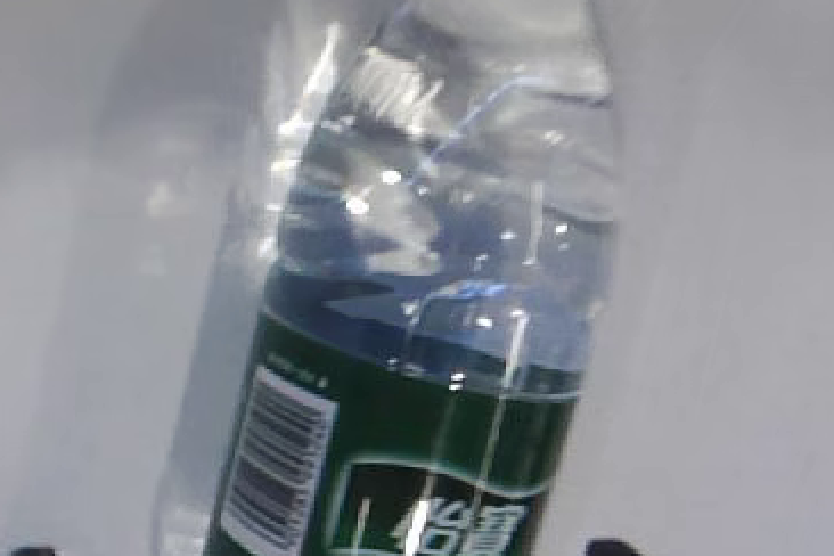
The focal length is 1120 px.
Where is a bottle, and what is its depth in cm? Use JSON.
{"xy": [436, 283], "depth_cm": 18.2}
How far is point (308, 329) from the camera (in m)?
0.19
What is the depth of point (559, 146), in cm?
18.4
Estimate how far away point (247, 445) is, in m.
0.20
